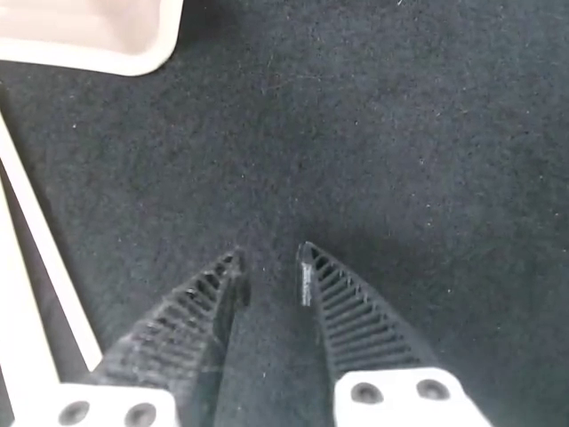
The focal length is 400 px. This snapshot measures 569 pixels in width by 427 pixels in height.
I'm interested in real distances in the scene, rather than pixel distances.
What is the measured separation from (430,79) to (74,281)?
163mm

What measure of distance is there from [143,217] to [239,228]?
3.8cm

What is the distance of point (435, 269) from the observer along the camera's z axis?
15.6 cm

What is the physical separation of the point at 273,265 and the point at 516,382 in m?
0.099

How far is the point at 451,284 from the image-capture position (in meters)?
0.155

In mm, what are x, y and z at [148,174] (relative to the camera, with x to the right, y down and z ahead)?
(-52, -13, 161)

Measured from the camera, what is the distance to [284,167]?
0.161m

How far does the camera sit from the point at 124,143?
0.162 metres

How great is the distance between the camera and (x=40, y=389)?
142mm

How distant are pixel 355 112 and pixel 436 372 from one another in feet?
0.364

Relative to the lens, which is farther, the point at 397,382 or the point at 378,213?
the point at 378,213

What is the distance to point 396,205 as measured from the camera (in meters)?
0.160

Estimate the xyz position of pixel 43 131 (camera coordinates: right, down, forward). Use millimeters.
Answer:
(-95, -31, 163)

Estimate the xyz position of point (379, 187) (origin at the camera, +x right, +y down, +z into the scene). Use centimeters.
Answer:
(4.0, -0.8, 16.1)

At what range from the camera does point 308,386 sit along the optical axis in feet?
0.487

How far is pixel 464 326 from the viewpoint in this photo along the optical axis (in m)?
0.152

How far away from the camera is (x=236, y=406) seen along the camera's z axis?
0.483 feet

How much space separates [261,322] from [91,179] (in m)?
0.087

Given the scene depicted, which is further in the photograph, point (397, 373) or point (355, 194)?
point (355, 194)

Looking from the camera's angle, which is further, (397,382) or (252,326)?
(252,326)

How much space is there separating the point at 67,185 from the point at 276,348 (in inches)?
4.05
